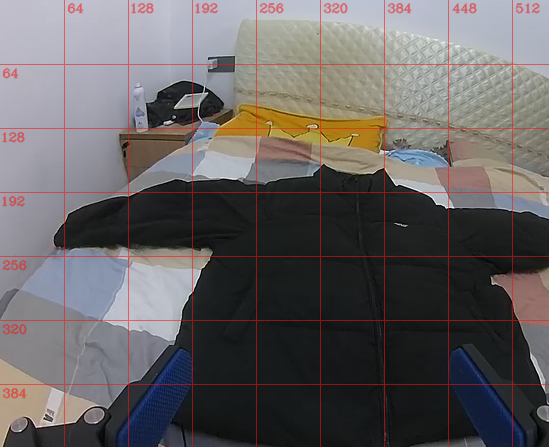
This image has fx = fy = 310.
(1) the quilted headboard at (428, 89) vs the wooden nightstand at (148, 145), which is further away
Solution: The wooden nightstand is farther.
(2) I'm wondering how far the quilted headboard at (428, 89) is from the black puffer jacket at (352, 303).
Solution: 103.9 cm or so.
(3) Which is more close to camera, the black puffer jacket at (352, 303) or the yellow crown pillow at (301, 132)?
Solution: The black puffer jacket is in front.
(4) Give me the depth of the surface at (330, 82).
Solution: 120.7 cm or so.
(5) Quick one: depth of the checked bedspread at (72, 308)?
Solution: The checked bedspread at (72, 308) sits about 49.6 cm away.
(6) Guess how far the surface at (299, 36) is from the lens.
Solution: Maybe 115.7 cm.
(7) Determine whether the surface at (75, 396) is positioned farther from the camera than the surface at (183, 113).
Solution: no
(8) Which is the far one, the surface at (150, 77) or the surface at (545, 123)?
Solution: That's the surface at (150, 77).
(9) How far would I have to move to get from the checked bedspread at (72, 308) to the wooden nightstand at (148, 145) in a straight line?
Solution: Roughly 96.6 cm in a straight line.
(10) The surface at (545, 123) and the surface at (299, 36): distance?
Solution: That's roughly 111.2 cm.
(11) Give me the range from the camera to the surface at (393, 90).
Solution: Roughly 113.4 cm.
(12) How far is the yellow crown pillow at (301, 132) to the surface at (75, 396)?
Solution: Just about 103.4 cm.
